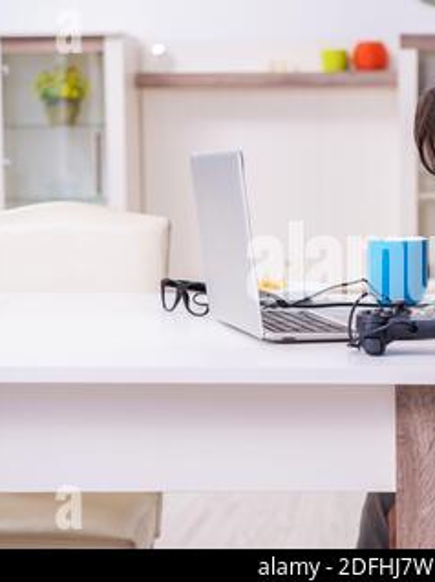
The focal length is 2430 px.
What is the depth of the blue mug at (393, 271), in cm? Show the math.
Opposite edges: (397, 237), (397, 303)
Physical span ≈ 10.7 cm
Apparent span = 303 − 237 = 66 px
Depth = focal length × physical span ÷ apparent span = 2430 × 10.7 ÷ 66 = 394.0 cm
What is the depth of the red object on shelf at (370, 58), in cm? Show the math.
Opposite edges: (351, 55), (389, 55)
Physical span ≈ 12.6 cm
Apparent span = 389 − 351 = 38 px
Depth = focal length × physical span ÷ apparent span = 2430 × 12.6 ÷ 38 = 805.7 cm
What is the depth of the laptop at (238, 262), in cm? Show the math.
Opposite edges: (192, 155), (315, 341)
Physical span ≈ 34.0 cm
Apparent span = √((315 − 192)² + (341 − 155)²) = 223 px
Depth = focal length × physical span ÷ apparent span = 2430 × 34.0 ÷ 223 = 370.5 cm
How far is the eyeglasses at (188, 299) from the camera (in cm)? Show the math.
Opposite edges: (160, 297), (207, 297)
Physical span ≈ 8.0 cm
Apparent span = 207 − 160 = 47 px
Depth = focal length × physical span ÷ apparent span = 2430 × 8.0 ÷ 47 = 413.6 cm
